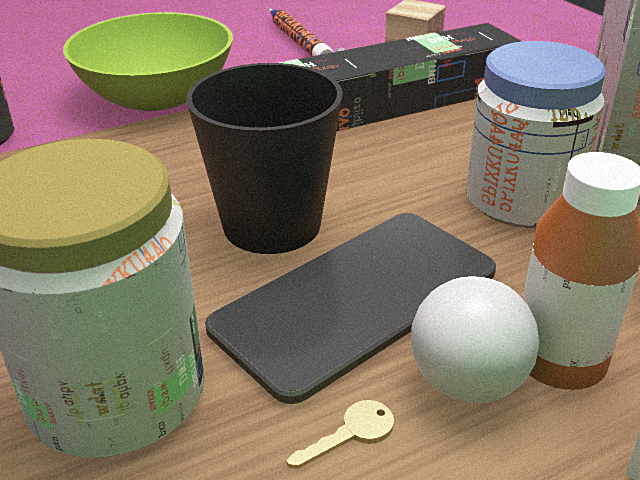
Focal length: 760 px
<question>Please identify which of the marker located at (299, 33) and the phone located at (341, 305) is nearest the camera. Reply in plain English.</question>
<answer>The phone, I think.</answer>
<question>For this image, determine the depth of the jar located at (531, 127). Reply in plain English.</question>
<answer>About 0.419 meters.</answer>
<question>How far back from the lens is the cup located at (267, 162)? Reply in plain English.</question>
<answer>I'd say 0.396 meters.</answer>
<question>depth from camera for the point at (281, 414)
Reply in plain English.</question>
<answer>0.345 meters, roughly.</answer>
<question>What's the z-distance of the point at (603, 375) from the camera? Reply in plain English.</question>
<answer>It's 0.360 meters away.</answer>
